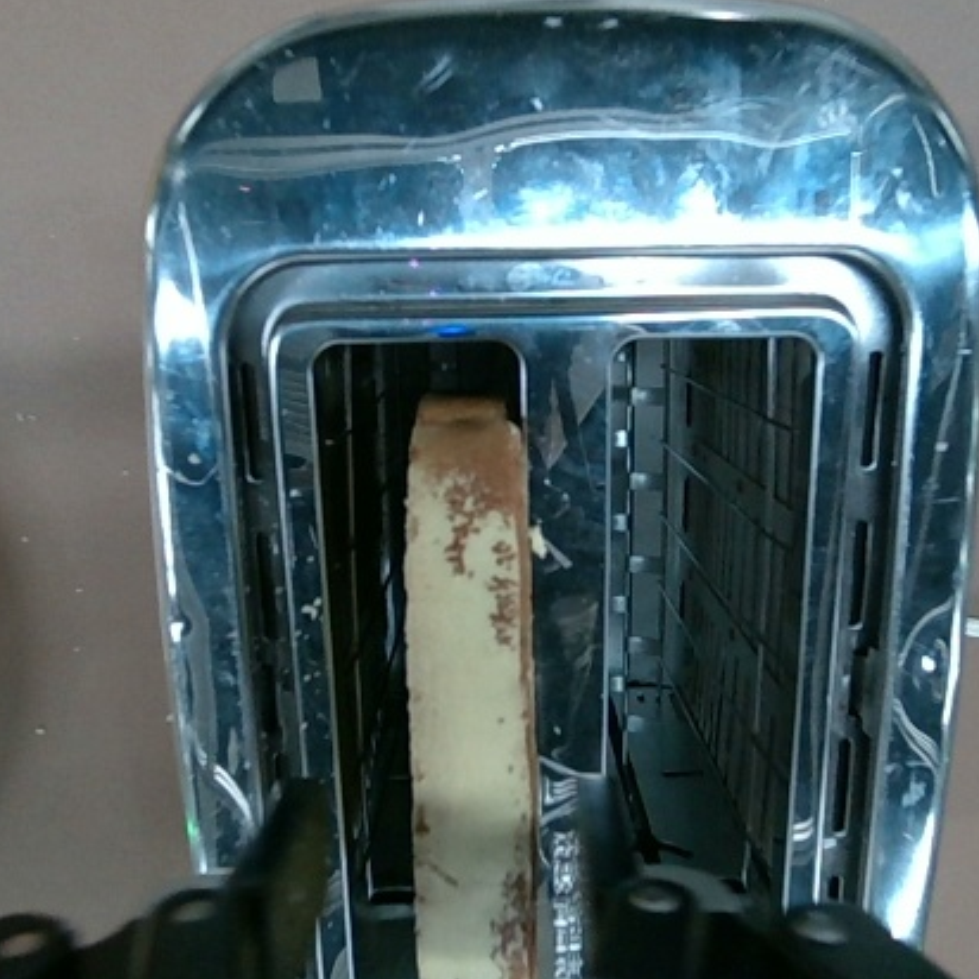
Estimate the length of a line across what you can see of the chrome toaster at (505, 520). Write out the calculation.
True span ≈ 14.9 cm
Edge pixels: (158, 520), (970, 520)
Span in pixels = 970 - 158 = 812 px
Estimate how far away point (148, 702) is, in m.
0.364
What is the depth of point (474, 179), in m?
0.150
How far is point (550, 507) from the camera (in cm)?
16.4
